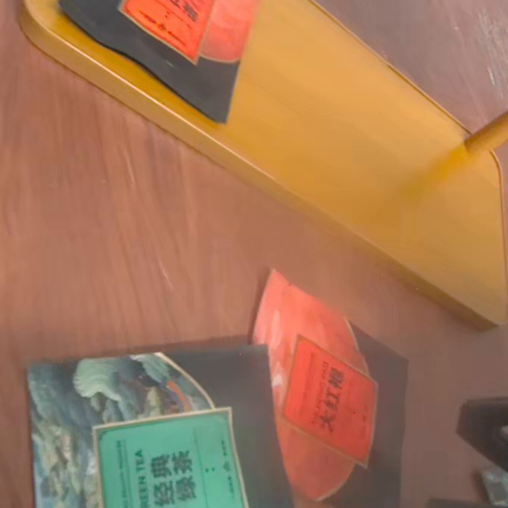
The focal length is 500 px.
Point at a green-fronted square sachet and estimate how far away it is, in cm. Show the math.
Position in the image: (170, 474)
Opposite edges: (101, 494), (241, 473)
Apparent size = √((241 - 101)² + (494 - 473)²) = 142 px
True size ≈ 5.0 cm
Distance = focal length · true size / apparent size = 500 · 5.0 / 142 = 17.6 cm
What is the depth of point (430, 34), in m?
0.386
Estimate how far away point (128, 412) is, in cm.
17.0
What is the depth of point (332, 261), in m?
0.249
